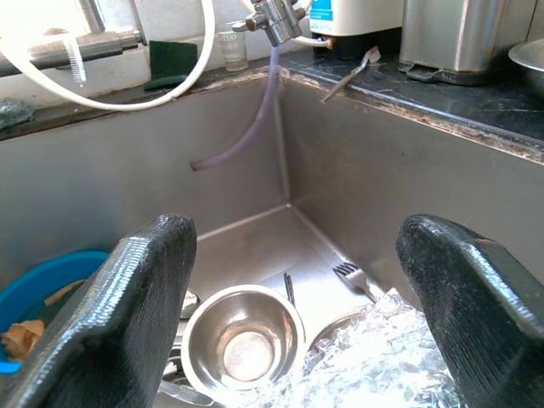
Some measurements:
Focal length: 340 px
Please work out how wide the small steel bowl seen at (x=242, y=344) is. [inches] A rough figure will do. roughly 5 in
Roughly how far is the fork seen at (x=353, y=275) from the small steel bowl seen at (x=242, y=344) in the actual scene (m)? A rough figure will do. roughly 0.16 m
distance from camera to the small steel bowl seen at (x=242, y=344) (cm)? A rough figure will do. roughly 39 cm
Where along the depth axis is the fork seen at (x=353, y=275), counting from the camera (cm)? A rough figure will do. roughly 43 cm
